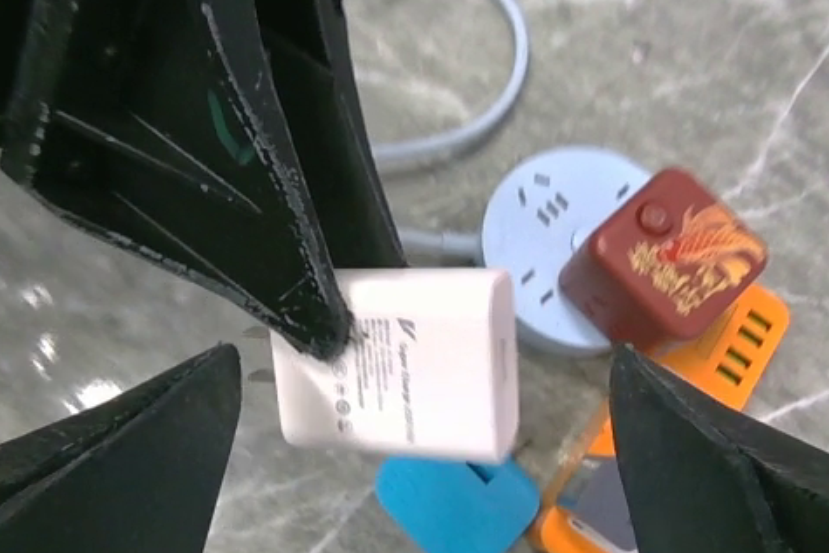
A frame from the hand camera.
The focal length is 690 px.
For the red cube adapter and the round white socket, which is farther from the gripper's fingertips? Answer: the round white socket
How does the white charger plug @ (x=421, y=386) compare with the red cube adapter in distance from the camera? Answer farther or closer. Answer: closer
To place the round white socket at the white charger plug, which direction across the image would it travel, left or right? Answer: left
